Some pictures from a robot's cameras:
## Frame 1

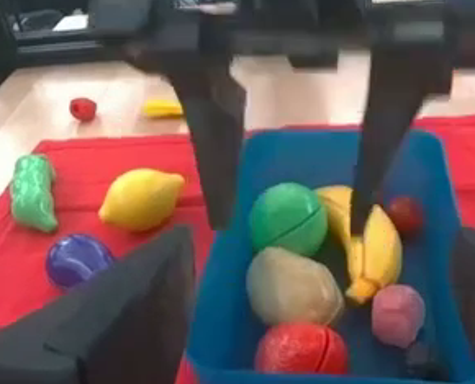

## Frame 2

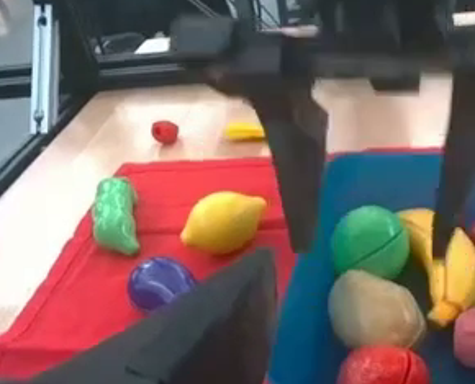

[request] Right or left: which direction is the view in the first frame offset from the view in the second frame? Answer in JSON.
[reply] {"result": "right"}
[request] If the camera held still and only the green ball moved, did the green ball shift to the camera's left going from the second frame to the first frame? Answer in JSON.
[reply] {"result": "yes"}
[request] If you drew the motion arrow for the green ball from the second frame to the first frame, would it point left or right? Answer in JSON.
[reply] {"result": "left"}
